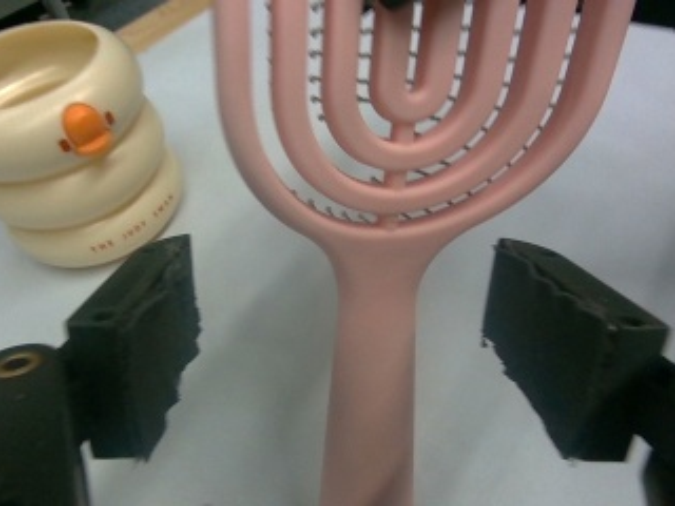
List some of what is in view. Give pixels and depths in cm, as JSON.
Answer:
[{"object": "orange duck bill", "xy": [87, 127], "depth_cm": 18.3}]

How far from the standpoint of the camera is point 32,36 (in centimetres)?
22.3

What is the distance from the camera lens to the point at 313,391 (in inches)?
7.88

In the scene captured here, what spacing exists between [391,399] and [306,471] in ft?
0.255

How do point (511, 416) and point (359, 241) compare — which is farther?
point (511, 416)

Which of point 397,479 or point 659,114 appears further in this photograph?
point 659,114

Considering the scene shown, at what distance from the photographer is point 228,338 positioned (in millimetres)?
216

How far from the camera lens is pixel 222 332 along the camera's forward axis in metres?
0.219

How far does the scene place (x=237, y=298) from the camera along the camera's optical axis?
23.1cm

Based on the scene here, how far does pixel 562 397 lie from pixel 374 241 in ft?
0.155

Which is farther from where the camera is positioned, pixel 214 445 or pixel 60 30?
pixel 60 30

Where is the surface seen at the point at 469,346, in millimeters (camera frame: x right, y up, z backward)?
(59, -43, -212)

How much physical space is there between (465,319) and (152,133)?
0.595ft

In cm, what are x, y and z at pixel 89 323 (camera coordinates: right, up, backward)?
(-3.7, -1.1, -6.5)

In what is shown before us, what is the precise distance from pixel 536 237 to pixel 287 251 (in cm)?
13.2

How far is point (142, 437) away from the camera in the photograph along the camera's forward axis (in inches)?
2.76

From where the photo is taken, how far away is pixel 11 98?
23.7cm

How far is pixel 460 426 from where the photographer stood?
0.190m
